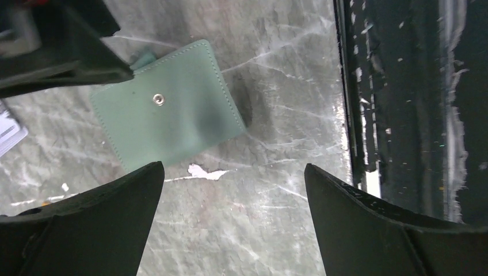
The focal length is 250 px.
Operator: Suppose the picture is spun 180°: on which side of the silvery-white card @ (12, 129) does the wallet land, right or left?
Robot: left
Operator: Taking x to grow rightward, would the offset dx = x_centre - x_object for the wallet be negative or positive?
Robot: positive
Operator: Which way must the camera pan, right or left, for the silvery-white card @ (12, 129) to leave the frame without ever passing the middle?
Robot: right
